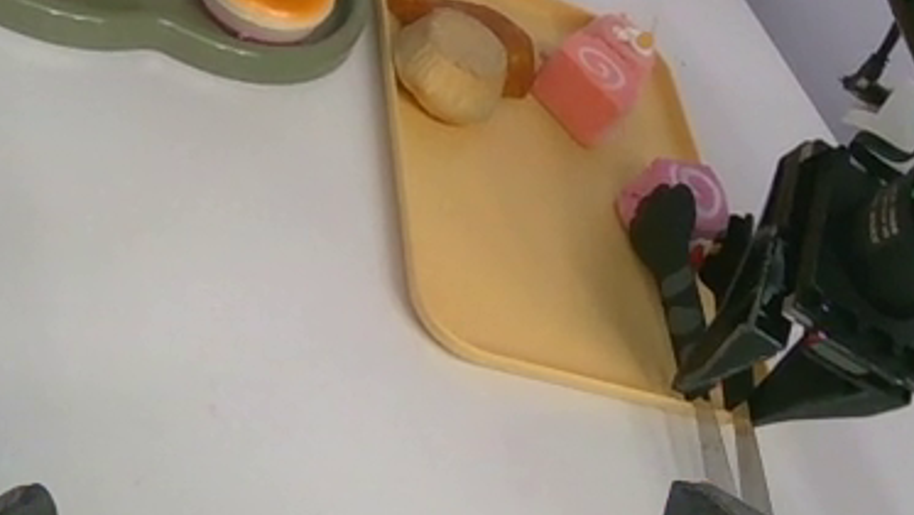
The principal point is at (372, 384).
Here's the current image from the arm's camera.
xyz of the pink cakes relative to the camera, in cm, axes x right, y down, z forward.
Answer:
(12.5, -17.6, 60.1)
